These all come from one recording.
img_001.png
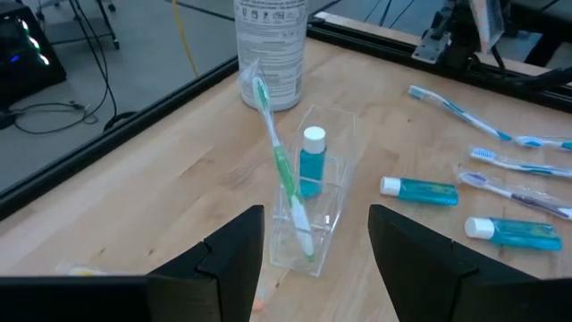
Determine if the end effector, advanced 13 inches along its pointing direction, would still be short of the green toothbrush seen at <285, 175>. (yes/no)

No.

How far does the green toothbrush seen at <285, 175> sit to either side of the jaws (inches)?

left by 0.5

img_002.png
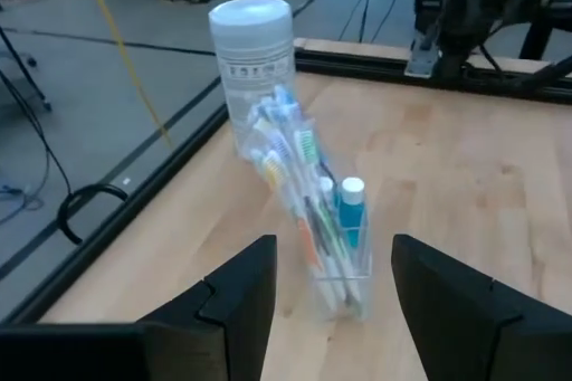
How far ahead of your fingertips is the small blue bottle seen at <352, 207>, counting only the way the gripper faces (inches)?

9.9

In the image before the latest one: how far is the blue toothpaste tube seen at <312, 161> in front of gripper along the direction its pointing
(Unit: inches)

7.9

